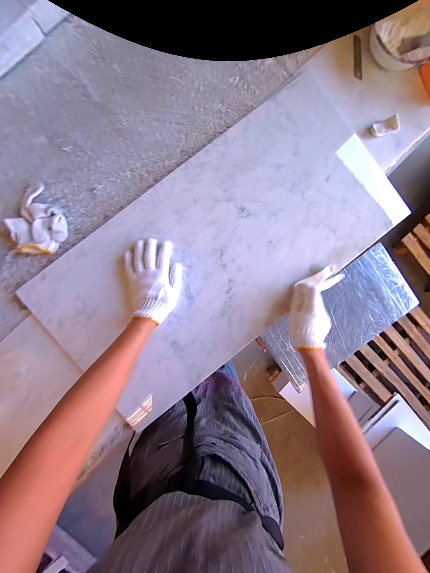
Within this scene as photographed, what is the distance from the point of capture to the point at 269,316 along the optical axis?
1.406ft

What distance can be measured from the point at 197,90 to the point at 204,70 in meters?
0.05

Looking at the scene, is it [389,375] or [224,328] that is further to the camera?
[389,375]

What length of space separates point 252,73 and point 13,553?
0.79 m

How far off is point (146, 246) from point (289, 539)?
1810 millimetres

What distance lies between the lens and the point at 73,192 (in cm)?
41.6

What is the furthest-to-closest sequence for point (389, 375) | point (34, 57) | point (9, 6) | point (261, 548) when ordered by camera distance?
point (389, 375) > point (34, 57) > point (9, 6) > point (261, 548)

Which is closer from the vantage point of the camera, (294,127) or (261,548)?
(261,548)

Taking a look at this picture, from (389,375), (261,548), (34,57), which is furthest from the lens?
(389,375)

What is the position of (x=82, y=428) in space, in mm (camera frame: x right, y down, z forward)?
(-167, 179, 237)

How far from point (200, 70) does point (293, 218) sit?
0.40 meters

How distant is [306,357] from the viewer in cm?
35.6

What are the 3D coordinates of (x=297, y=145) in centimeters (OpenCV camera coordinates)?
(18.4, -31.5, 41.9)

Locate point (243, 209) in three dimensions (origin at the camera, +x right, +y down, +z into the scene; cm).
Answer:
(6.4, -17.1, 41.7)

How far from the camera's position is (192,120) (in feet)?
1.40

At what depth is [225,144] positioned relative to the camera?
41.0cm

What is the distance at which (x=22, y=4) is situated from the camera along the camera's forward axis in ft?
1.16

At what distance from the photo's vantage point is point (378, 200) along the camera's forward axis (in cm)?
43.6

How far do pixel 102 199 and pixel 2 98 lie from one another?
0.951 feet

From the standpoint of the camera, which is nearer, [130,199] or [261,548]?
[261,548]

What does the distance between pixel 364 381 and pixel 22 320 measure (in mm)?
1614

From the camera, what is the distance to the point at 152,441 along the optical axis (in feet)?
1.42

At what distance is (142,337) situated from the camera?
0.34 meters
